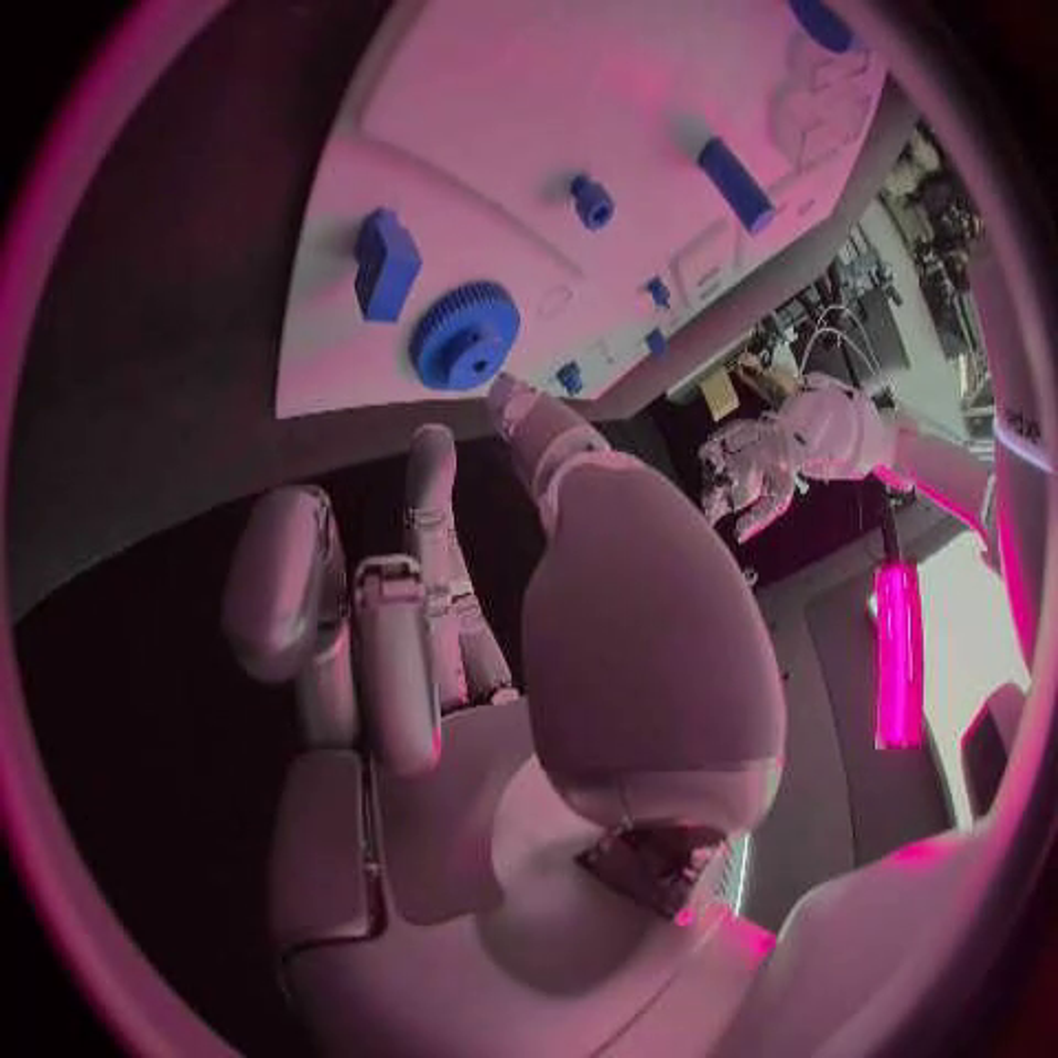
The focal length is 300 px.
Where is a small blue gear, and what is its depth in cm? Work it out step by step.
Pixel: (463, 340)
Opposite edges: (422, 380), (508, 295)
Size in the image = sqrt((508 - 422)**2 + (380 - 295)**2) = 121 px
True size ~ 5.5 cm
Distance from the camera = focal length * true size / size in the image = 300 * 5.5 / 121 = 13.6 cm
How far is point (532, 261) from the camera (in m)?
0.125
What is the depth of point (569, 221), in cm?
10.7
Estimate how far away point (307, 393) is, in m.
0.120
